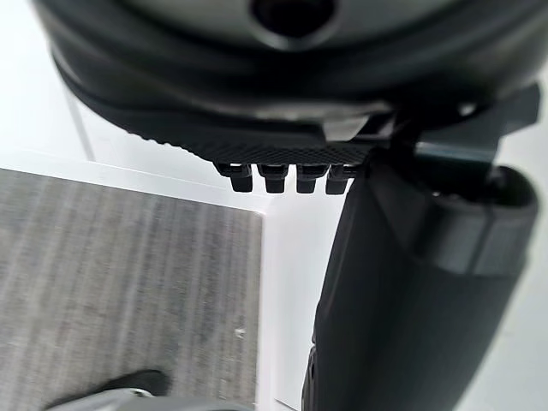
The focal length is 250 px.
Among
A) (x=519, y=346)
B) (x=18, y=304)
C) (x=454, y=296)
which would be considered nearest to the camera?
(x=454, y=296)

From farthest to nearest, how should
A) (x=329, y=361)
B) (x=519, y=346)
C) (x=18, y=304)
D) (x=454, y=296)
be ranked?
(x=18, y=304) → (x=519, y=346) → (x=329, y=361) → (x=454, y=296)

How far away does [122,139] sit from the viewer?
0.434m

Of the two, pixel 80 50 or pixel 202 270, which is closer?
pixel 80 50

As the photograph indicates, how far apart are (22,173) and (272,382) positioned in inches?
25.61

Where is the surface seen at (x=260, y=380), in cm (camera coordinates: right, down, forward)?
(-5.2, 34.9, 55.2)

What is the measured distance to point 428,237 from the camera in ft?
0.143

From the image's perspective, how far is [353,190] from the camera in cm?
6.1

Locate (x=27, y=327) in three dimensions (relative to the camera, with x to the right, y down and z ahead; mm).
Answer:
(-450, 191, 440)

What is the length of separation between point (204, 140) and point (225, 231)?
1.977ft

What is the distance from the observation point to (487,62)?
4.4 centimetres

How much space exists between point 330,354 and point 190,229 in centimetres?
59.7

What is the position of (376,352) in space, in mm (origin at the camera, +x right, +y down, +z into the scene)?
(19, 28, 53)

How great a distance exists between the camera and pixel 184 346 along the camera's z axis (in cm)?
53.1

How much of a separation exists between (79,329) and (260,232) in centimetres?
41.7

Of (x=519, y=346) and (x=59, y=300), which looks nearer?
(x=519, y=346)

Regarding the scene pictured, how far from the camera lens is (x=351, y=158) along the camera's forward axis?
0.068 metres

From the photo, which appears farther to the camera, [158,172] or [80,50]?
[158,172]

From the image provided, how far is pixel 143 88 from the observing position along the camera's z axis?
50mm

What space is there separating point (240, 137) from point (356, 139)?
2.7 cm

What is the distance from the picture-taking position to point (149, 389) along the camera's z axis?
47.3 cm

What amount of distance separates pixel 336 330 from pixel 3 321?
63.5 cm

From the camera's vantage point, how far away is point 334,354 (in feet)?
0.211
